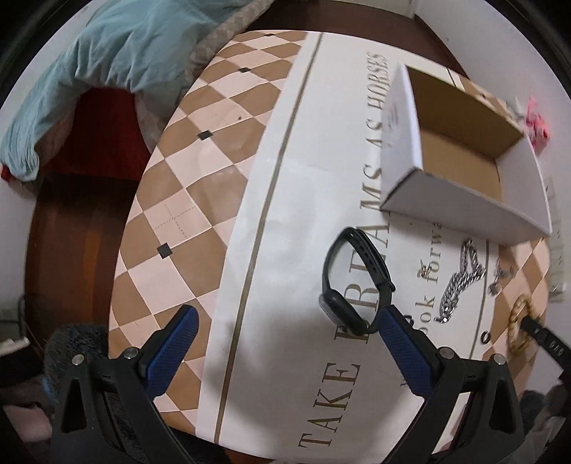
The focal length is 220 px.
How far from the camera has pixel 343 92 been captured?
0.655ft

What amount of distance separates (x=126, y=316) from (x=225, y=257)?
0.127m

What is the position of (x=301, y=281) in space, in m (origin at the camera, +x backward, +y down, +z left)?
(-0.165, 0.029, -0.011)

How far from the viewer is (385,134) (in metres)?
0.169

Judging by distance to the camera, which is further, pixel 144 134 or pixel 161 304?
pixel 144 134

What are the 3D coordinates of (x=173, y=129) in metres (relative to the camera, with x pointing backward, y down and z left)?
(-0.203, -0.131, 0.130)

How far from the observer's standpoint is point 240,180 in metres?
0.184

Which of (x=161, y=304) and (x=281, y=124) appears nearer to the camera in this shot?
(x=161, y=304)

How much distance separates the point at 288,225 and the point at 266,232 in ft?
0.058

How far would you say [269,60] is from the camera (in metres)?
0.219

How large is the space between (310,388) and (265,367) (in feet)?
0.134

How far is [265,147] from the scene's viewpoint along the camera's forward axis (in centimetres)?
18.9

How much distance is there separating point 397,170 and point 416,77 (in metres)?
0.109

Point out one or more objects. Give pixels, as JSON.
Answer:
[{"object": "black smartwatch band", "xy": [352, 283]}]

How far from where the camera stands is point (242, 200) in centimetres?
18.0

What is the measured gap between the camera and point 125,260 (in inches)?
6.99

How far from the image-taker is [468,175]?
171mm
